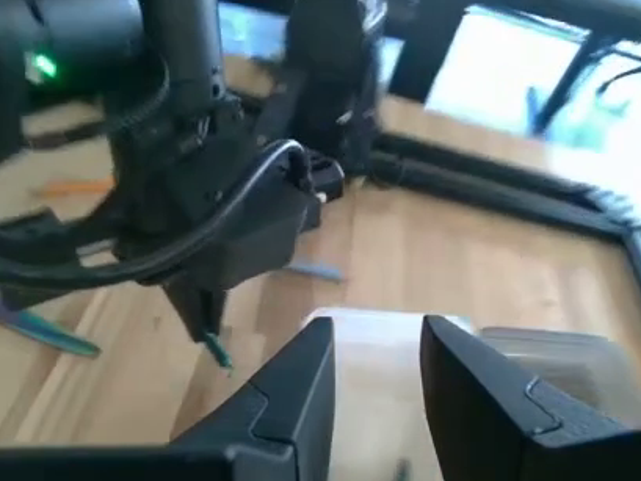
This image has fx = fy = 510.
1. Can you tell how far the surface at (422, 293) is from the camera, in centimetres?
Estimated at 45.4 cm.
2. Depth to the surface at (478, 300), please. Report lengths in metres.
About 0.465 m.
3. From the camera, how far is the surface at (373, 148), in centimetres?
That's 56.7 cm.
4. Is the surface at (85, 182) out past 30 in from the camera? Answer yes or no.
No
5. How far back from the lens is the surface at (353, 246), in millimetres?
Looks like 476 mm.
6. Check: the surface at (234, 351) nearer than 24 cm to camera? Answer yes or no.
No
